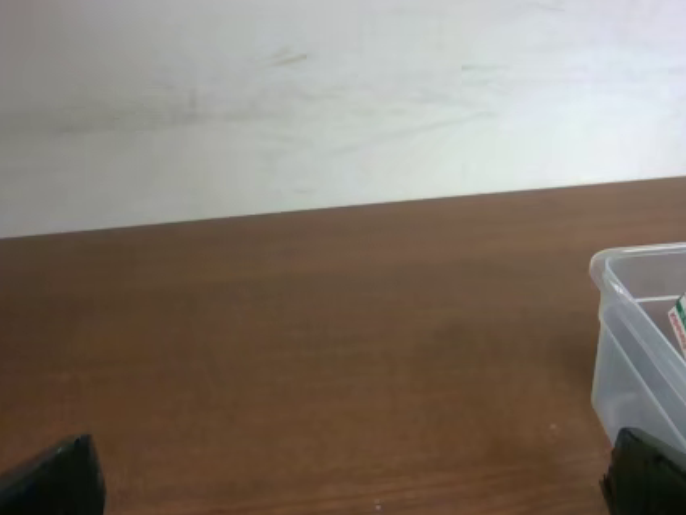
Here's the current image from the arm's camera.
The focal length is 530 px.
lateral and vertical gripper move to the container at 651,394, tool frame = Right: 5.2 in, down: 3.2 in
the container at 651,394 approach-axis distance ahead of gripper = 4.6 in
